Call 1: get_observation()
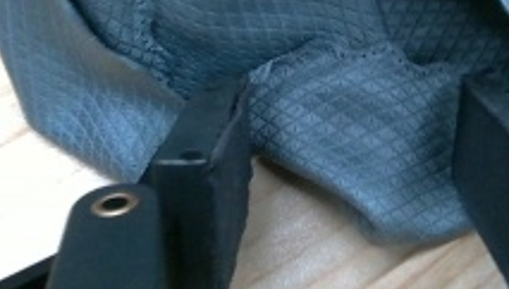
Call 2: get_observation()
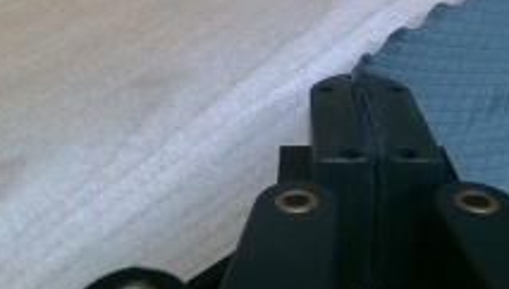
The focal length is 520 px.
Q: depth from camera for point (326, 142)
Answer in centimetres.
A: 7.7
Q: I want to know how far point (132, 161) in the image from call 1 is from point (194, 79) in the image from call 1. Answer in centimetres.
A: 1.8
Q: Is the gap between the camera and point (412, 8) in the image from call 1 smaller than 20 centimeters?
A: Yes
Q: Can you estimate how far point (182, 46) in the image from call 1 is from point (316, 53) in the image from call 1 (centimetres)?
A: 2.5
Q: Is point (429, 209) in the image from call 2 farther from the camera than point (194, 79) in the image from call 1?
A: No
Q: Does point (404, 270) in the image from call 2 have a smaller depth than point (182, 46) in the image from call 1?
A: Yes
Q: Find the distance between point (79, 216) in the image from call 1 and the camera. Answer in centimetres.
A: 6.6
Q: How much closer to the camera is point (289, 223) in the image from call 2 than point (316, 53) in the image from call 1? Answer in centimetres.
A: 2.8
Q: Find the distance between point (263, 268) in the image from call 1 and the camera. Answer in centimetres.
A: 10.3
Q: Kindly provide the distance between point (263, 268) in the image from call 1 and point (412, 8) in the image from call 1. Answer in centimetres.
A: 5.7
